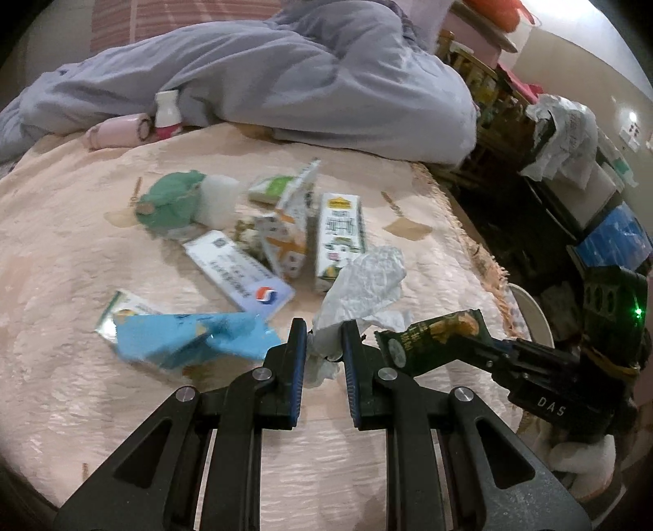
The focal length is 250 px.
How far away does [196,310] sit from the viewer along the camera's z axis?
0.695ft

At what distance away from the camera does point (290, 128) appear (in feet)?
1.15

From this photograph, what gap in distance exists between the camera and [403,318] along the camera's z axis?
5.24 inches

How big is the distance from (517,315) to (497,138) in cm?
113.1

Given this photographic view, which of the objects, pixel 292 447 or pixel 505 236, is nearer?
pixel 292 447

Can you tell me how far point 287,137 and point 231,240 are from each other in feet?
0.75

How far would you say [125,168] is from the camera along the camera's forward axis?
0.28 m

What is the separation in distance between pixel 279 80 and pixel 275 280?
0.30 meters

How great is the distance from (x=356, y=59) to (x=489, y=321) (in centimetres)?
40.2

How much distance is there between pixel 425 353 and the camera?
16.4cm

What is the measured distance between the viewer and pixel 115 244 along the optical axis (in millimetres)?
225

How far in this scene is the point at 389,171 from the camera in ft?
1.26

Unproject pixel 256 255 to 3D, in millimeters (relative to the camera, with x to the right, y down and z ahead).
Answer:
(-65, -12, 243)

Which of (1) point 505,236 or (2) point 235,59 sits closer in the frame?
(2) point 235,59

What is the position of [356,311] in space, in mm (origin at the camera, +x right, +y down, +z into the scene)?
(17, 22, 125)

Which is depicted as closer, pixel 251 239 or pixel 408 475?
pixel 408 475

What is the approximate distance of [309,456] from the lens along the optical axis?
0.15m

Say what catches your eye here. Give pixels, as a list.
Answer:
- peach bedspread (61, 245)
